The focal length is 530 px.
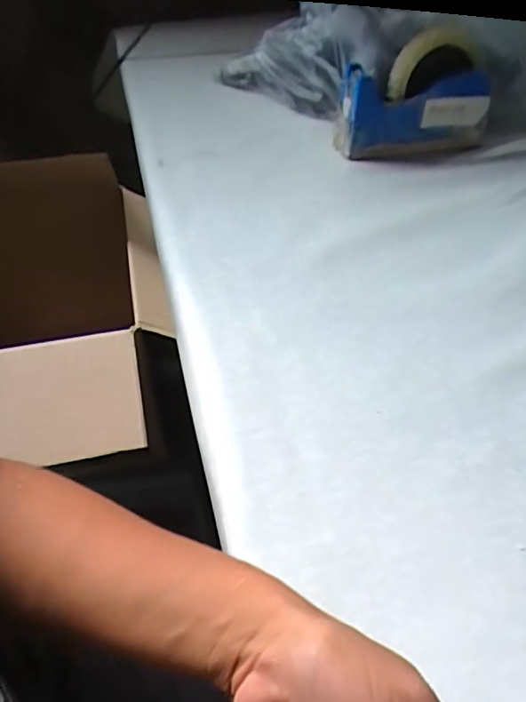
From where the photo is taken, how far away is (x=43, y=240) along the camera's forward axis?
0.79 metres

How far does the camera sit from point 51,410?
1.812 ft

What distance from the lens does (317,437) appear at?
359 millimetres

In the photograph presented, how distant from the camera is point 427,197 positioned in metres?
0.54

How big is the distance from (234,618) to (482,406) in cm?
23.2

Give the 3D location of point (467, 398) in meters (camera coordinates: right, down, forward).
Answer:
(0.145, 0.034, 0.376)

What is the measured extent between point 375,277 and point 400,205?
0.11 meters

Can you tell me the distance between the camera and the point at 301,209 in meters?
0.53

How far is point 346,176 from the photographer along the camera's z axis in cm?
58.4

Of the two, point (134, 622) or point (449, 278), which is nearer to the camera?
point (134, 622)

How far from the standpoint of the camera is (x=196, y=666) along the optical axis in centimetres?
23.2

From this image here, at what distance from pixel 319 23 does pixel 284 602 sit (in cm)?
66.3

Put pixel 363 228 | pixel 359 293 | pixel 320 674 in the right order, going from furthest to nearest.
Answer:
pixel 363 228, pixel 359 293, pixel 320 674

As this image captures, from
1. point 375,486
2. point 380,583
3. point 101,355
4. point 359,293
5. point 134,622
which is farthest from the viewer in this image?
point 101,355

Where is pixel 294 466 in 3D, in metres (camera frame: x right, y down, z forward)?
(0.020, 0.075, 0.343)

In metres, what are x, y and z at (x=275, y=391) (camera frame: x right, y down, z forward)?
(0.009, 0.029, 0.382)

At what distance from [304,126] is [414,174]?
0.16m

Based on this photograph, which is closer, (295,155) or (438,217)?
(438,217)

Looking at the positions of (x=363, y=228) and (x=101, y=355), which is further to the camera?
(x=101, y=355)

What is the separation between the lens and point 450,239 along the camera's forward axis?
49.2 centimetres

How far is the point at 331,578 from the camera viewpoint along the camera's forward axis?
297mm

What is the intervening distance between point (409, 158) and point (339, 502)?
0.42 metres

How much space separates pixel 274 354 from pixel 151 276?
1.223 ft
